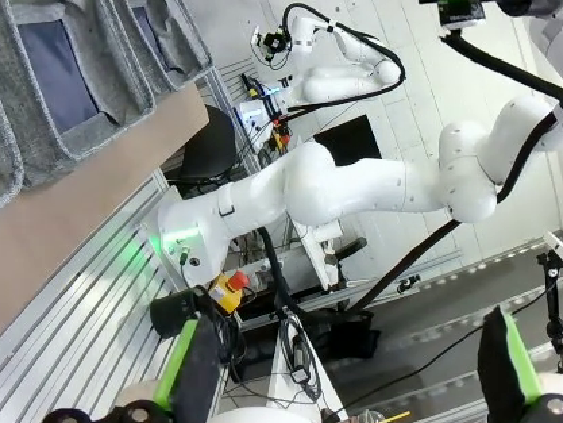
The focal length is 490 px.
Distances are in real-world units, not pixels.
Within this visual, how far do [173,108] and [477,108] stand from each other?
3170mm

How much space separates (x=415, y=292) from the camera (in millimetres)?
4316

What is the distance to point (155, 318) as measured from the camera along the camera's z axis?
35.74 inches

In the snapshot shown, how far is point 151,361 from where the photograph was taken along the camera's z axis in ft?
2.790

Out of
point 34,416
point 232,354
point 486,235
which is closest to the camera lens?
point 34,416

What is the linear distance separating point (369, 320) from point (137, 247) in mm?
3362

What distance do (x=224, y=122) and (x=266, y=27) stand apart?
195.2 cm

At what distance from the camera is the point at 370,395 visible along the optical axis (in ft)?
11.275

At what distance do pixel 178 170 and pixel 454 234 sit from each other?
9.751ft

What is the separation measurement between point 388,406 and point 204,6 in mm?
3243

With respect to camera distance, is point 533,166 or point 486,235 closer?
point 533,166

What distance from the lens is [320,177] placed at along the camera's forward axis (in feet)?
3.019

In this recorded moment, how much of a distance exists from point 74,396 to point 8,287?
0.938 feet

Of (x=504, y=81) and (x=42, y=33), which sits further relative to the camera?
(x=504, y=81)

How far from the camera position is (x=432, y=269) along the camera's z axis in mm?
4183

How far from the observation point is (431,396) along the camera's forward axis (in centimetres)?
314.8

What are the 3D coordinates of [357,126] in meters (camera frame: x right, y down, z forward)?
(0.432, -0.489, 2.762)

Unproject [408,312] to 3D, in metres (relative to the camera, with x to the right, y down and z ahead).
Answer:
(1.102, 0.892, 4.126)

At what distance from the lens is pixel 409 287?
4299 mm

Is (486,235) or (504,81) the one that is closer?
(504,81)

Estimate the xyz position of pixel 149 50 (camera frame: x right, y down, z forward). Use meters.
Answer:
(-0.219, -0.260, 0.752)

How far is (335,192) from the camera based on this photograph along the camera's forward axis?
91.7 centimetres

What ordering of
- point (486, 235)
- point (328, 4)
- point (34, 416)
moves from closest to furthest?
point (34, 416), point (328, 4), point (486, 235)
